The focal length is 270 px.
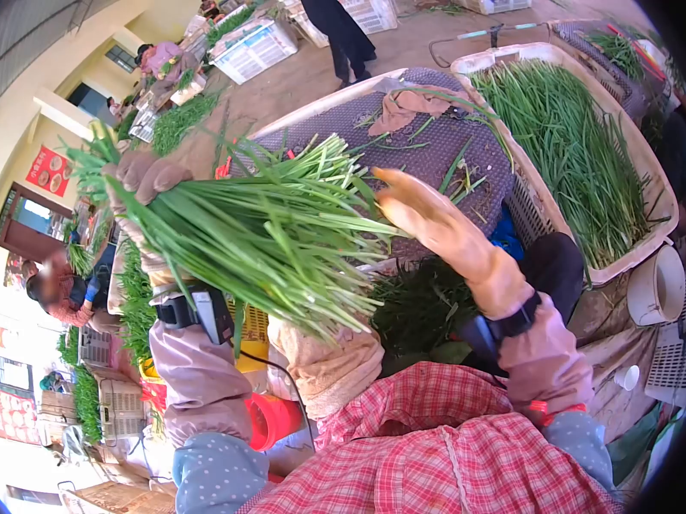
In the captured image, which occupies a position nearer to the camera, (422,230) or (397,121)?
(422,230)

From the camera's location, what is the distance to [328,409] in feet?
1.34

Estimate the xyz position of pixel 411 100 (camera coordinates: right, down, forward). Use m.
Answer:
(0.165, -0.352, 0.512)

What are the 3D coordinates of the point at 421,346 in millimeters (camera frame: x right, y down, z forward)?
(207, 229, 635)

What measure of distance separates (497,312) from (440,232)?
104 millimetres

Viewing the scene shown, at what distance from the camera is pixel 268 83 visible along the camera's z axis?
1517 millimetres

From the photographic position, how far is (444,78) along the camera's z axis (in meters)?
0.53

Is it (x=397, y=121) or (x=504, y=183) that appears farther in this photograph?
(x=397, y=121)

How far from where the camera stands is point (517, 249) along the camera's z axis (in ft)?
2.25

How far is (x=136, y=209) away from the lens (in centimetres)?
17.4

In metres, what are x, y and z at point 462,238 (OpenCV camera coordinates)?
(0.117, -0.018, 0.240)

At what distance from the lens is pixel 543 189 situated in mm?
389

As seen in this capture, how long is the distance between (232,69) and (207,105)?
1.559 feet

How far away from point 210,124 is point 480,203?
2019mm

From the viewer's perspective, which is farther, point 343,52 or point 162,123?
point 162,123

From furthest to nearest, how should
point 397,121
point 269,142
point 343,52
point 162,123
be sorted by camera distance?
point 162,123
point 343,52
point 269,142
point 397,121

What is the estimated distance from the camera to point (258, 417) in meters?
0.80

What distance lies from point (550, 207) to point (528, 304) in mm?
288

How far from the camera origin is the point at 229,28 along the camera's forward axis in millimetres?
1487

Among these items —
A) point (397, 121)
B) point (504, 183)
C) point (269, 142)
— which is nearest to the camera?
point (504, 183)

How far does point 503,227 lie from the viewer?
27.51 inches

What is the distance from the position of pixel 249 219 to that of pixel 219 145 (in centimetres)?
162.9

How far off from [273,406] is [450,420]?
597mm
